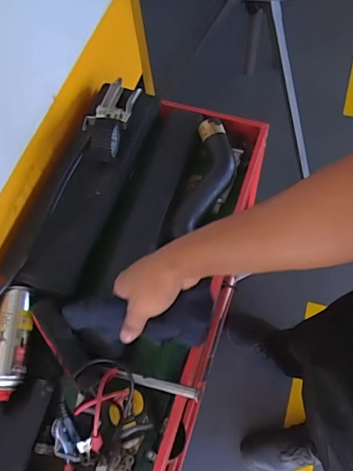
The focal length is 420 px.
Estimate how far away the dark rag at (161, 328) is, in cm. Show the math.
Edge pixels: (69, 326), (213, 303)
Actual size ~ 18.2 cm
Size in the image = sqrt((213 - 69)**2 + (326 - 303)**2) = 146 px
Distance = focal length * actual size / size in the image = 420 * 18.2 / 146 = 52.4 cm
